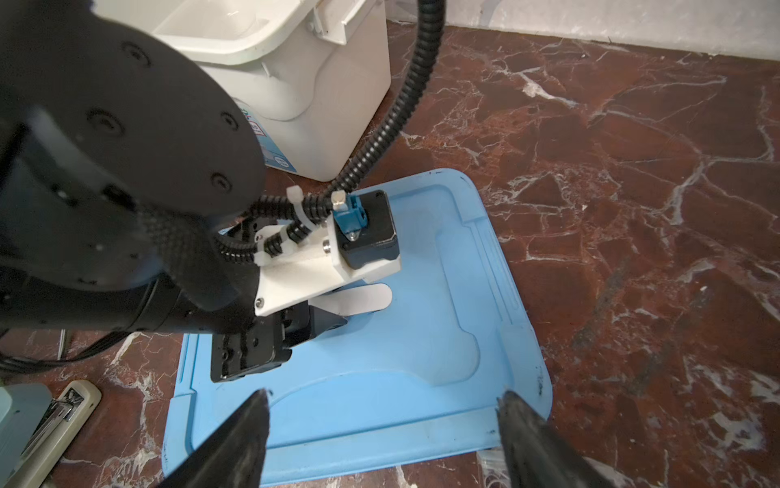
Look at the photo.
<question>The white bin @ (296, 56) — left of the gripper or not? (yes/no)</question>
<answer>yes</answer>
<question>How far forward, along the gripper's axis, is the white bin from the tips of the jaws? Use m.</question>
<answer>0.196</answer>
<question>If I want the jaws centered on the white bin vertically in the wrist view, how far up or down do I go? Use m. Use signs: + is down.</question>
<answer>-0.115</answer>
